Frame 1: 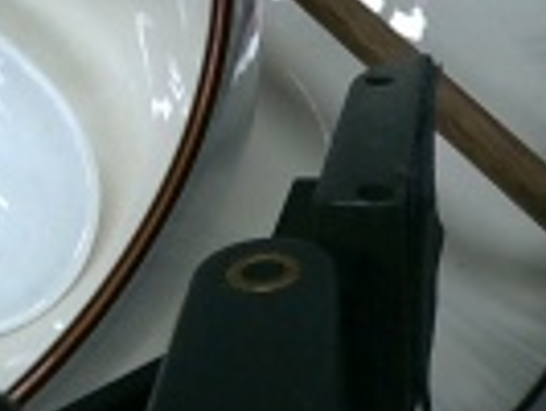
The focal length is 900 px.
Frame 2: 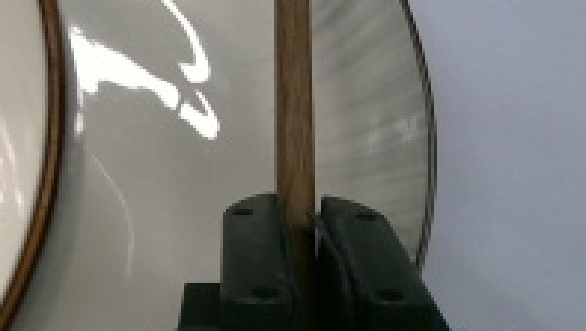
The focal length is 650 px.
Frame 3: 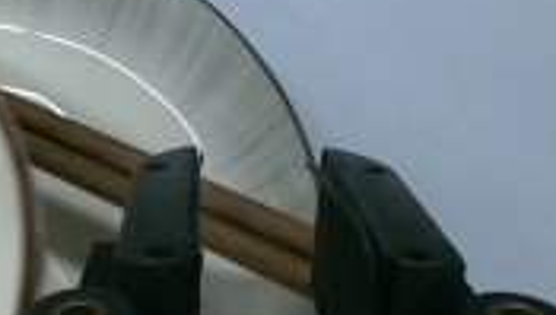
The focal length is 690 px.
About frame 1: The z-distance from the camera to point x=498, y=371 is 13.2 centimetres.
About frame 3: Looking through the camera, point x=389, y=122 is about 21.4 centimetres away.
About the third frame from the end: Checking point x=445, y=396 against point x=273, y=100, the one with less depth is point x=445, y=396.
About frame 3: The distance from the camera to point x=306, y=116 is 20.9 centimetres.
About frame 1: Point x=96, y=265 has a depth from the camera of 14.7 centimetres.
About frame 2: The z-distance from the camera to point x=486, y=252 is 15.6 centimetres.
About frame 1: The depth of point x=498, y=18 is 15.3 centimetres.
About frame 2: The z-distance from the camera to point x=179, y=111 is 14.2 centimetres.
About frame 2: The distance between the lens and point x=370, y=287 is 7.9 centimetres.
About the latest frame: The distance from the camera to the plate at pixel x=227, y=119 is 17.9 centimetres.
